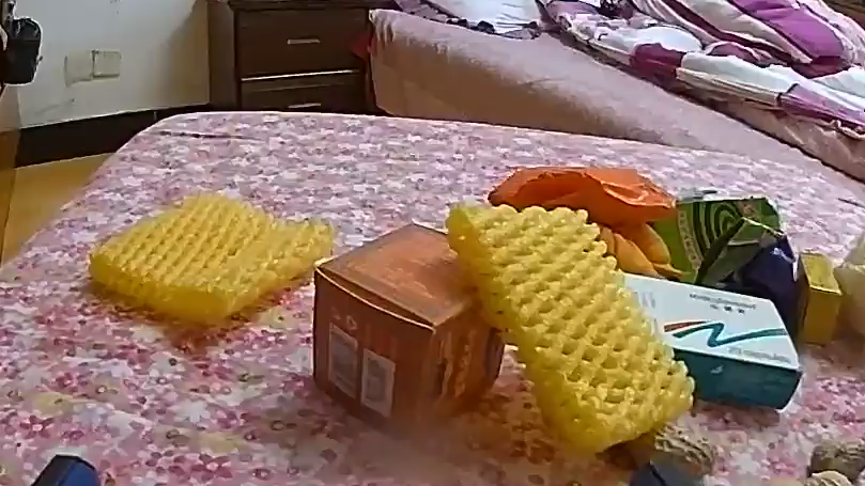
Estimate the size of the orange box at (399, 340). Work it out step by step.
True size ≈ 5.7 cm
Opposite edges: (357, 247), (435, 419)
Size in pixels = √((435 − 357)² + (419 − 247)²) = 189 px
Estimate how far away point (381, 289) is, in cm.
18.5
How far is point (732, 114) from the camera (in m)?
1.125
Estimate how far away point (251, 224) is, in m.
0.288
